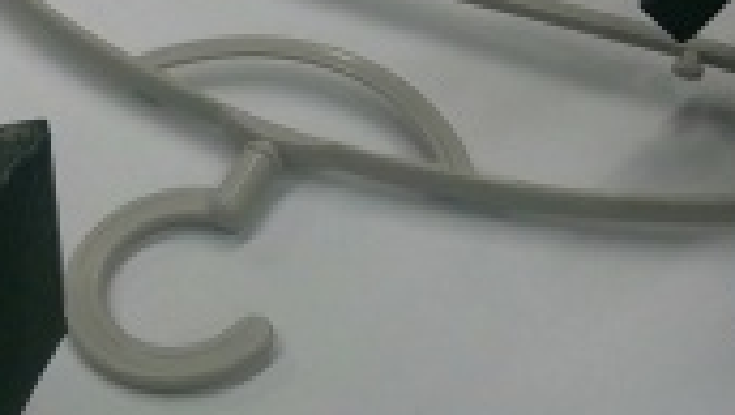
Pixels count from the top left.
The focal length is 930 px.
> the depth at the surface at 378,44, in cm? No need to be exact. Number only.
34
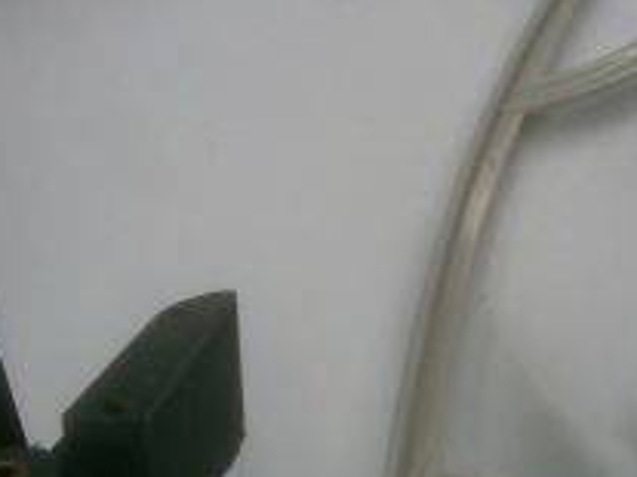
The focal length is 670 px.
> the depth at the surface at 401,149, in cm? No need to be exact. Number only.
19
